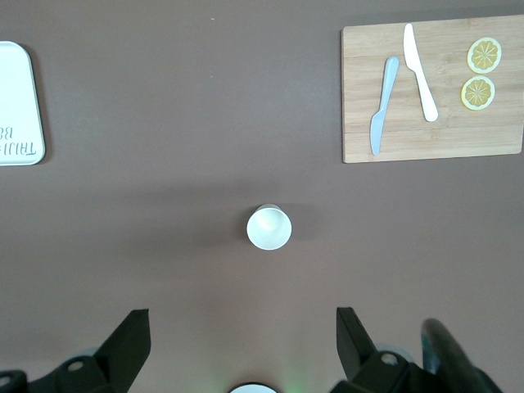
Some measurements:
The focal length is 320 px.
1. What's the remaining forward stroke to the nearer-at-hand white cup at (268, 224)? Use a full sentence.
To be level with the nearer-at-hand white cup at (268, 224), the gripper must still advance 41.8 centimeters.
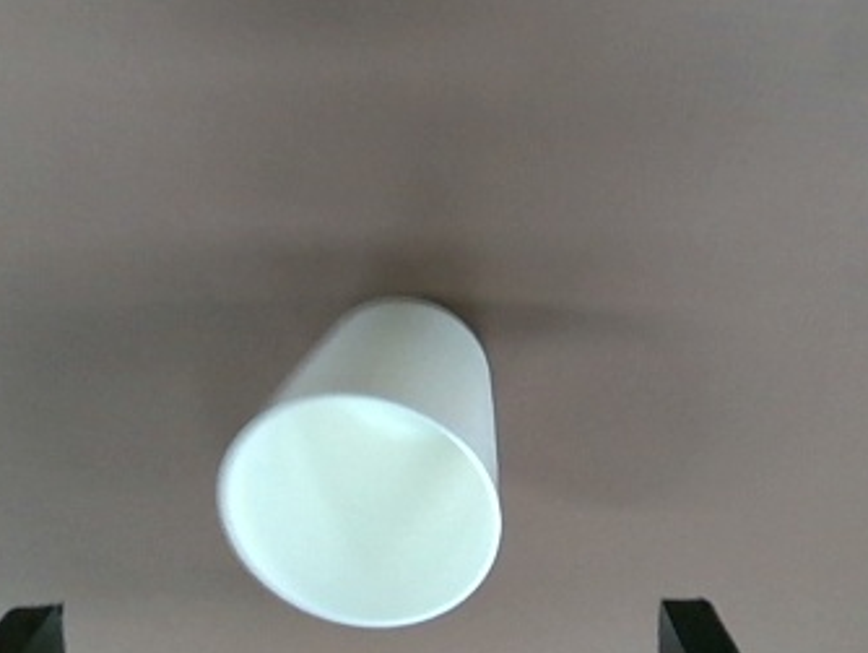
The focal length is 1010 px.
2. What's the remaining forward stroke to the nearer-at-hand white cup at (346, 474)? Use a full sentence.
To be level with the nearer-at-hand white cup at (346, 474), the gripper must still advance 13.6 centimeters.
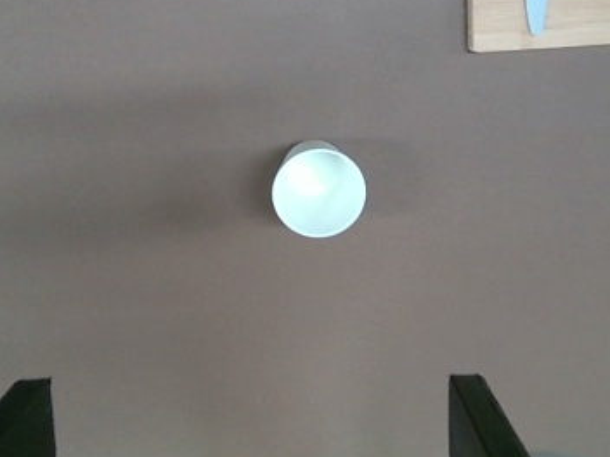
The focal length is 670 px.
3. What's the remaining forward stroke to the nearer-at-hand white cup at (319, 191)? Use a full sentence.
To be level with the nearer-at-hand white cup at (319, 191), the gripper must still advance 42.1 centimeters.
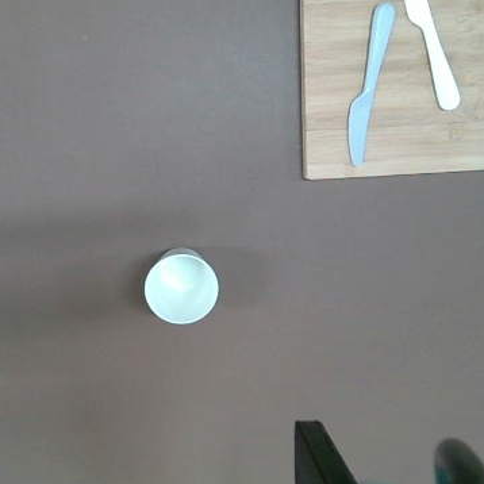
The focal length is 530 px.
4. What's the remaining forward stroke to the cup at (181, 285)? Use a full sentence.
To be level with the cup at (181, 285), the gripper must still advance 41.6 centimeters.
